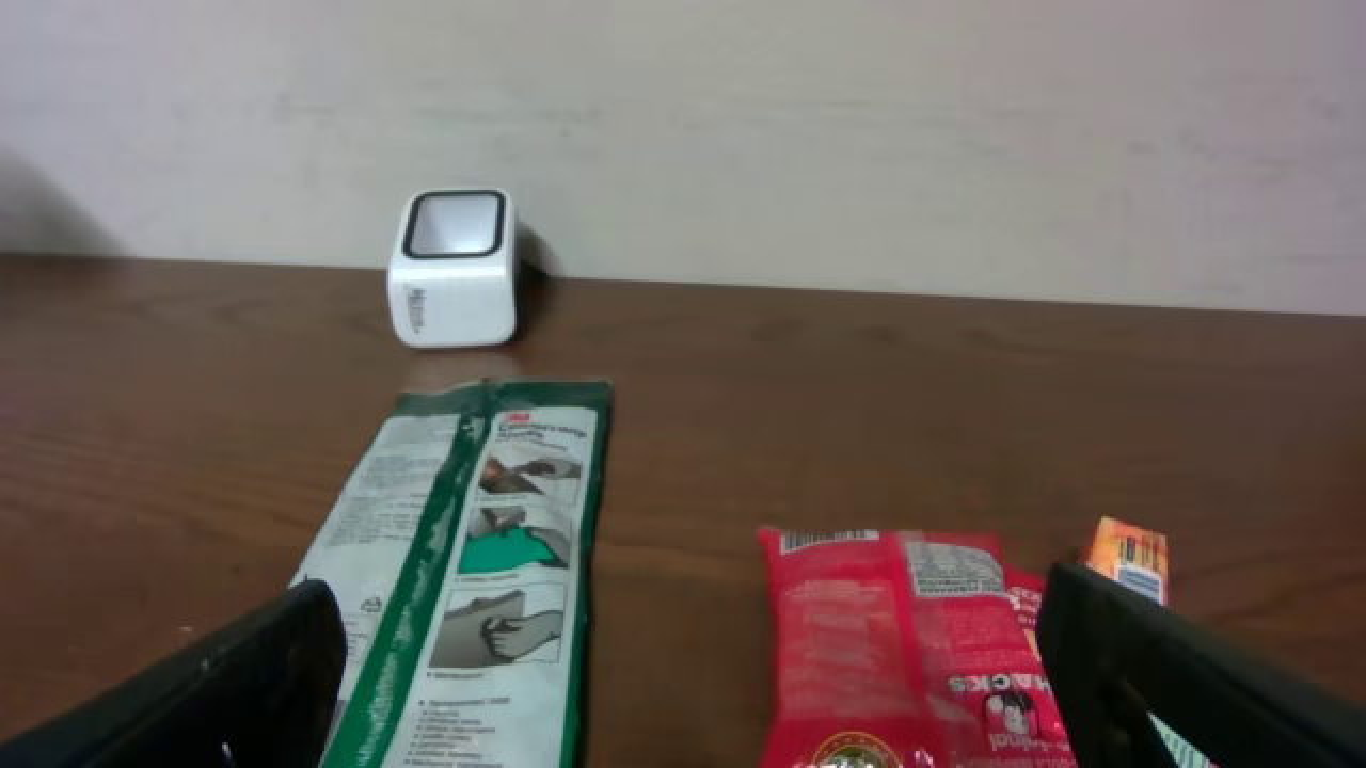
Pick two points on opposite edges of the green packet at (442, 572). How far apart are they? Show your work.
Actual size ≈ 13.0 cm
Opposite edges: (303, 559), (584, 586)
Apparent size = √((584 − 303)² + (586 − 559)²) = 282 px
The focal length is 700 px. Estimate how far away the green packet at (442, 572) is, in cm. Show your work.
Depth = focal length × actual size ÷ apparent size = 700 × 13.0 ÷ 282 = 32.3 cm
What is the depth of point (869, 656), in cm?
24.9
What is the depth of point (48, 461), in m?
0.395
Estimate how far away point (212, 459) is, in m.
0.396
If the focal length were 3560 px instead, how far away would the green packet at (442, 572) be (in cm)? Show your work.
Depth = focal length × actual size ÷ apparent size = 3560 × 13.0 ÷ 282 = 164.1 cm
